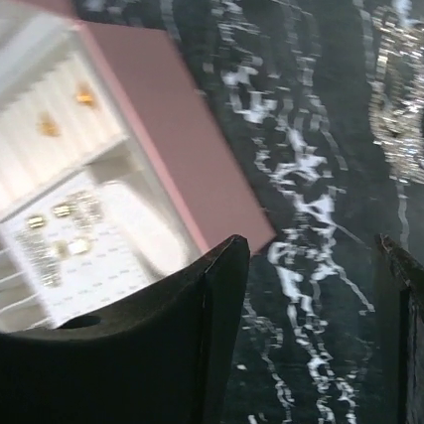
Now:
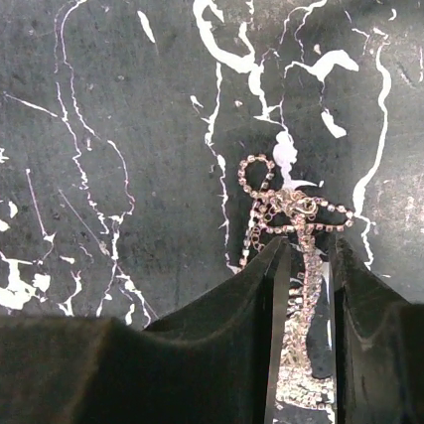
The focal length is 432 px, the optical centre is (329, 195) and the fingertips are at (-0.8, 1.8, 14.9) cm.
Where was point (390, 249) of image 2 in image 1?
out of view
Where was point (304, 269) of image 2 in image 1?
[416, 79]
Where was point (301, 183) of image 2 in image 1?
[413, 22]
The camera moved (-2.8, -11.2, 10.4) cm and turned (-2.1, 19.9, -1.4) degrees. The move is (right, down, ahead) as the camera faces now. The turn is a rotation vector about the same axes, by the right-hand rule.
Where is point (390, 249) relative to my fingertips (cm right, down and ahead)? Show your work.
In image 1: out of view, so can't triangulate
Depth by eye ≈ 16.7 cm
Right of the camera = (x − centre x) × depth / focal length = (390 − 329) × 16.7 / 432 = 2.4 cm
Down from the camera = (y − centre y) × depth / focal length = (249 − 195) × 16.7 / 432 = 2.1 cm
Offset = (right, down, depth) − fingertips = (2.4, 2.1, 16.7) − (-0.8, 1.8, 14.9) = (3.2, 0.3, 1.8) cm
Is that point where the fingertips would close? maybe
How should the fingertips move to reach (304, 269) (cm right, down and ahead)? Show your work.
In image 1: (416, 79)
Lens distortion: small
With the camera's turn undone = (416, 79) rotated by (2.1, -19.9, 1.4) degrees = (267, 63)
Disparity in y = 63 − 269 = -206 px
Pixels from centre = 63 − 195 = -132 px
Depth = (focal length × move down − pixels from centre × move ahead) / disparity = (432 × (-11.2) − (-132) × 10.4) / (-206) = (-4838.4 − (-1372.8)) / (-206) = -3465.6 / (-206) = 16.8 cm
Right of the camera = (x − centre x) × depth / focal length = (304 − 329) × 16.8 / 432 = -1.0 cm
Down from the camera = (y − centre y) × depth / focal length = (269 − 195) × 16.8 / 432 = 2.9 cm
Offset = (right, down, depth) − fingertips = (-1.0, 2.9, 16.8) − (-0.8, 1.8, 14.9) = (-0.2, 1.1, 1.9) cm
Is that point where the fingertips would close? no
